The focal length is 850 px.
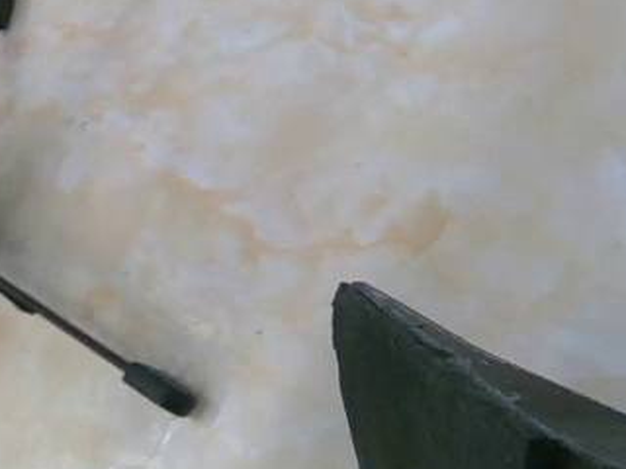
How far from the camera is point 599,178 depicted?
250mm

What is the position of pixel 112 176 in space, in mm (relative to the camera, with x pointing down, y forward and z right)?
(-21, 308, -74)

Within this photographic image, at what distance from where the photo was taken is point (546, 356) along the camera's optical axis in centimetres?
24.0

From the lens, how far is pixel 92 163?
0.313m

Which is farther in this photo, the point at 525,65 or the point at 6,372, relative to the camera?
the point at 6,372

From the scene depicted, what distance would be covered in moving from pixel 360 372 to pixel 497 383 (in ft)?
0.126

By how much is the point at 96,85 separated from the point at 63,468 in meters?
0.146

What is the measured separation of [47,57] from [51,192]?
0.211ft

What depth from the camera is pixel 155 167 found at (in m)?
0.302

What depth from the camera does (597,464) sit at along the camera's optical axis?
0.083 metres

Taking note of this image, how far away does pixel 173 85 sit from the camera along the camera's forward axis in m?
0.312

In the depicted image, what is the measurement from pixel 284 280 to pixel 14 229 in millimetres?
116

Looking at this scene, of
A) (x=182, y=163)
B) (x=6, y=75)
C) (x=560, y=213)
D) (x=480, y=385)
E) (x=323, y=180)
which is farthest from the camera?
(x=6, y=75)

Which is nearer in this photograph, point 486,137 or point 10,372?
point 486,137

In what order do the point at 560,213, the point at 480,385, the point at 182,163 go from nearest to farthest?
the point at 480,385 → the point at 560,213 → the point at 182,163

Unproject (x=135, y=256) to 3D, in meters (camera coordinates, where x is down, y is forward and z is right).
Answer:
(0.008, 0.293, -0.062)

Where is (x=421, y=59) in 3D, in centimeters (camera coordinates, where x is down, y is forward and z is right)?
(-5.6, 28.0, 3.3)

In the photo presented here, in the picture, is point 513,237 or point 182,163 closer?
point 513,237

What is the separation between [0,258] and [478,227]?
0.575 feet

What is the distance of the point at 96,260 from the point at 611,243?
162 millimetres

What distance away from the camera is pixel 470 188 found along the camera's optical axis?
0.857ft

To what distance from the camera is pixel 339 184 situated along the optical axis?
0.275 m

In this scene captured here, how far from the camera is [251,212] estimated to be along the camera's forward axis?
0.929 ft
